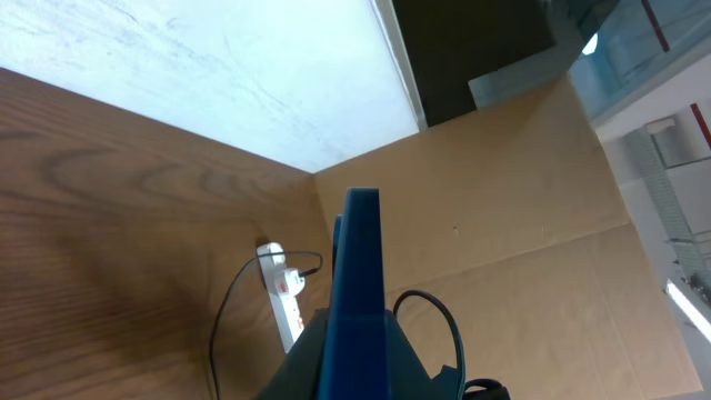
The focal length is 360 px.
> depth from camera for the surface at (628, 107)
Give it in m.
About 2.319 meters.
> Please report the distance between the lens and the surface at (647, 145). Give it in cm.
Looks like 305.1 centimeters.
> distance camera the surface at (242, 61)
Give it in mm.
Roughly 467 millimeters from the viewpoint.
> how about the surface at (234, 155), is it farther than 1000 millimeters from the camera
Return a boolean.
False
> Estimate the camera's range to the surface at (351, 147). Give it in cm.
It's about 99.5 centimeters away.
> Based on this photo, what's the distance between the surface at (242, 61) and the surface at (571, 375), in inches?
40.5 inches
